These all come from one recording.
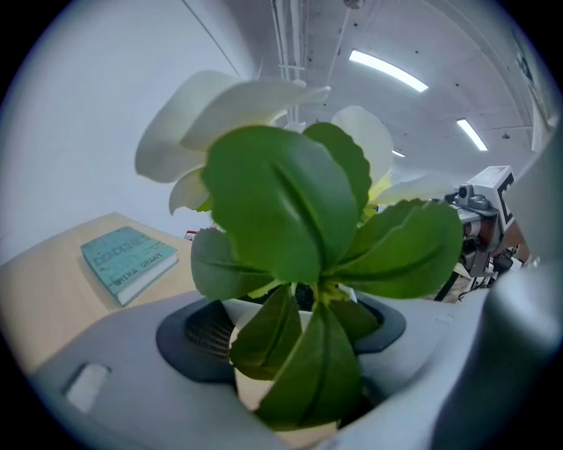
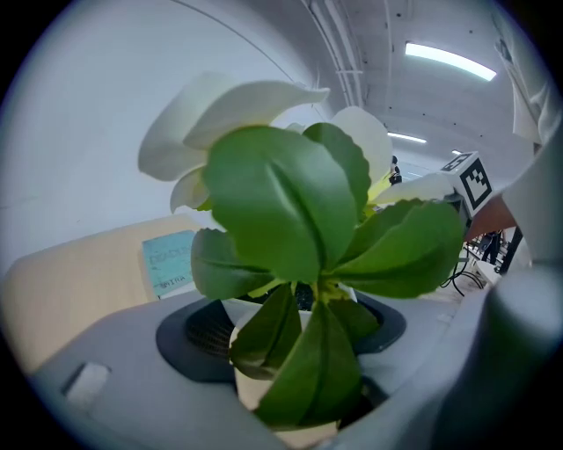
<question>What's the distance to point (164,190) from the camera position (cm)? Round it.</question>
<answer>~54 cm</answer>
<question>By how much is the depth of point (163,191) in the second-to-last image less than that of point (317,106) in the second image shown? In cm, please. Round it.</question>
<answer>89 cm</answer>
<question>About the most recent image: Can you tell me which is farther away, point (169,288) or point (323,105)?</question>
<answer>point (323,105)</answer>
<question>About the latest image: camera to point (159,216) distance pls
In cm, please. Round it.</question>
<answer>~54 cm</answer>
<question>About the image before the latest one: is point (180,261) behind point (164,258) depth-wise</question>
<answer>yes</answer>
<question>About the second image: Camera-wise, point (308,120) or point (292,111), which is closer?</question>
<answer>point (292,111)</answer>
